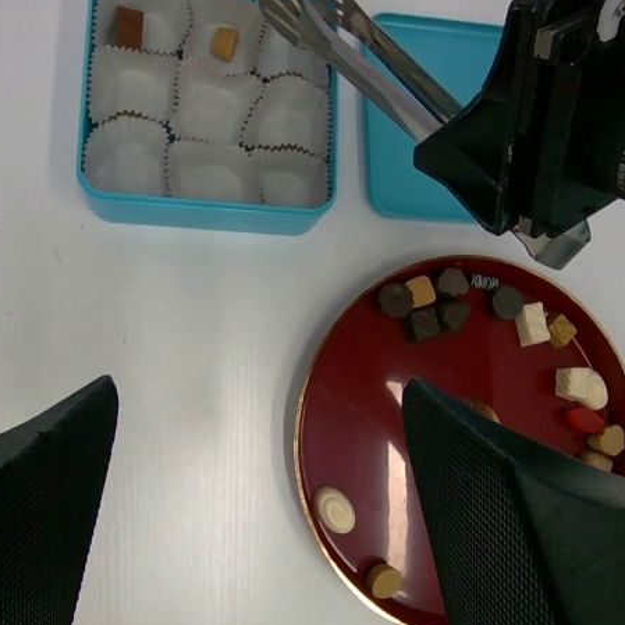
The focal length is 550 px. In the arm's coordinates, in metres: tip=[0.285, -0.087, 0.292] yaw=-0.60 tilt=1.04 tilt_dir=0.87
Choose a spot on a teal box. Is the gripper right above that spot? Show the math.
Teal box: pixel (132, 209)
Spot straight below the gripper: (198, 402)
Gap right in the image ≈ -0.052 m
Gap up in the image ≈ 0.136 m
Image right, in the arm's axes = (cos(yaw), sin(yaw)) = (cos(-0.60), sin(-0.60)) = (0.825, -0.565)
Image up, in the arm's axes = (-sin(yaw), cos(yaw)) = (0.565, 0.825)
Move = gap right × image right + gap up × image up = -0.052 × (0.825, -0.565) + 0.136 × (0.565, 0.825) = (0.034, 0.142) m
Goal = tip + move = (0.285, -0.087) + (0.034, 0.142) = (0.319, 0.055) m
Distance to move = √(0.034² + 0.142²) = 0.146 m
Lined up (within 0.02 m)? 0.146 ≥ 0.02, so no
